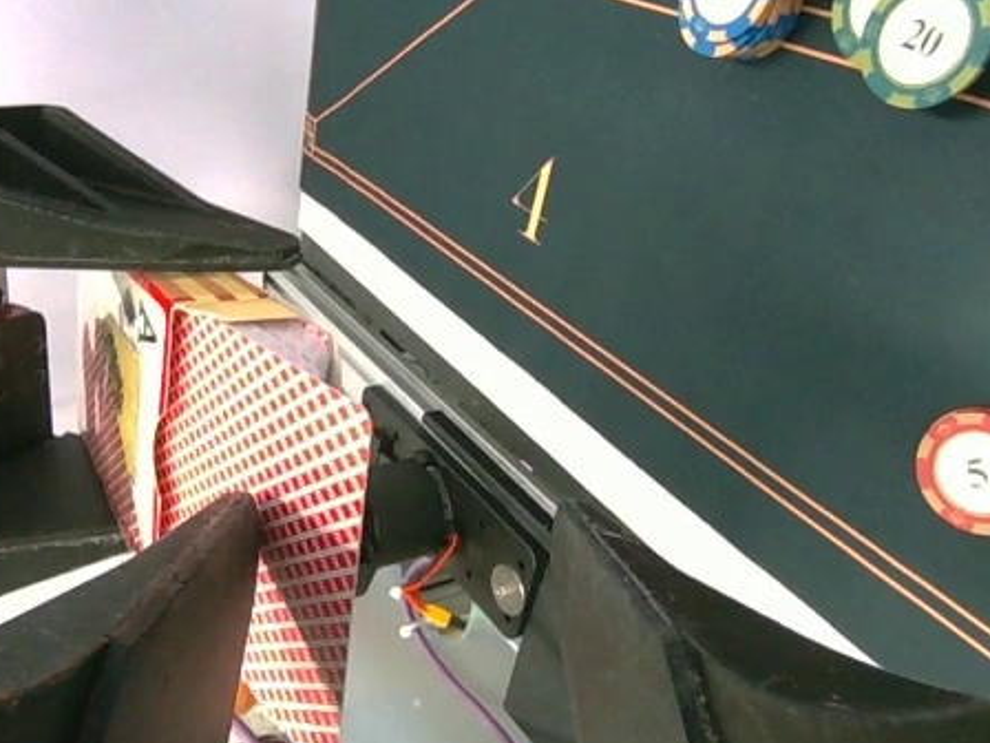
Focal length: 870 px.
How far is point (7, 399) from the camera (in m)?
0.22
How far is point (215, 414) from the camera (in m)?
0.16
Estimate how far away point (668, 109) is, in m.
0.36
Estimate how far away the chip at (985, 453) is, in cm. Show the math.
Real size ≈ 4.1 cm
Opposite edges: (985, 407), (985, 534)
Apparent size = 534 - 407 = 127 px
Distance = focal length × real size / apparent size = 870 × 4.1 / 127 = 28.1 cm
